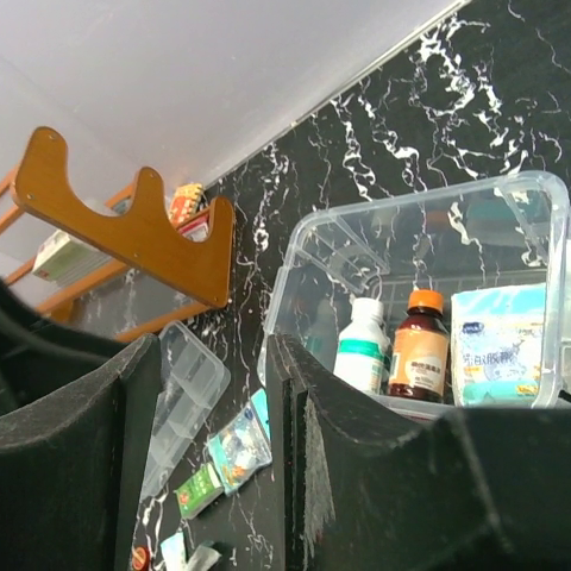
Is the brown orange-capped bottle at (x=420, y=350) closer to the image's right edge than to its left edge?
yes
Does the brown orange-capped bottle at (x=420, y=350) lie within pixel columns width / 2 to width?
yes
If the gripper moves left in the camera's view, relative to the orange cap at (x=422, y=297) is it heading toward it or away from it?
away from it
